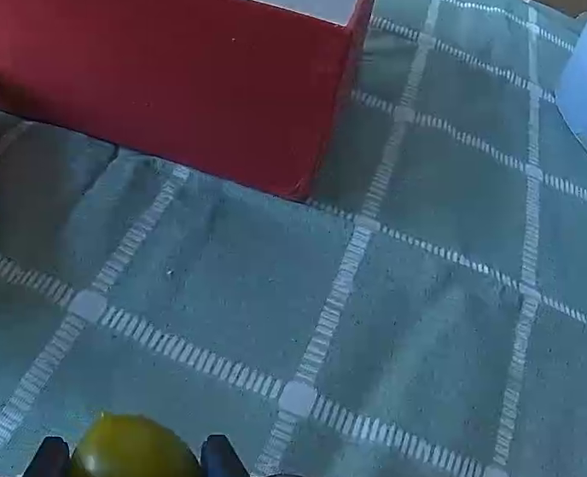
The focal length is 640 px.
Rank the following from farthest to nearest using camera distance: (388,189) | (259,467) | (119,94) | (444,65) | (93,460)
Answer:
(444,65)
(388,189)
(119,94)
(259,467)
(93,460)

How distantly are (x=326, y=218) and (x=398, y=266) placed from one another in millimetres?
41

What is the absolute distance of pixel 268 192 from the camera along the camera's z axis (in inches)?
12.07

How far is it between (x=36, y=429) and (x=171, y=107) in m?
0.155

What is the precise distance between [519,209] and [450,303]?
0.310ft

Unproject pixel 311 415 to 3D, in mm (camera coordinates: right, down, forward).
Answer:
(8, 66, 235)

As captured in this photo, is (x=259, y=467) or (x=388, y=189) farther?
(x=388, y=189)

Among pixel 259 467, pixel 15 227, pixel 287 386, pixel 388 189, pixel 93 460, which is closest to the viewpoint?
pixel 93 460

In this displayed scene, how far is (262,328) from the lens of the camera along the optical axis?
0.841ft

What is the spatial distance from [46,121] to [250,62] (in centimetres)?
12.0

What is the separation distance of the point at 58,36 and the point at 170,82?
0.186ft

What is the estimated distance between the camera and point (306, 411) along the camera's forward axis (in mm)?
236

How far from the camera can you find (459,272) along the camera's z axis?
0.302m

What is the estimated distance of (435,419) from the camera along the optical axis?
0.246 m

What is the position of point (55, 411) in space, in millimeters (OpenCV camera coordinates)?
(-84, 62, 211)

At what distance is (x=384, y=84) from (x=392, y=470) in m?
0.253

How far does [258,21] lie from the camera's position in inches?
9.70

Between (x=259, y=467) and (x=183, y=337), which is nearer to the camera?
(x=259, y=467)

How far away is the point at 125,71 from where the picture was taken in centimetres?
27.6

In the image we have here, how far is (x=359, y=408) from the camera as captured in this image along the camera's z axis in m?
0.242

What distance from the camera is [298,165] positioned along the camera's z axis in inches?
11.45

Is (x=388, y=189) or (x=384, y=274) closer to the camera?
(x=384, y=274)

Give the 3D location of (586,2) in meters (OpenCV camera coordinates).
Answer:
(0.343, -0.264, 0.632)
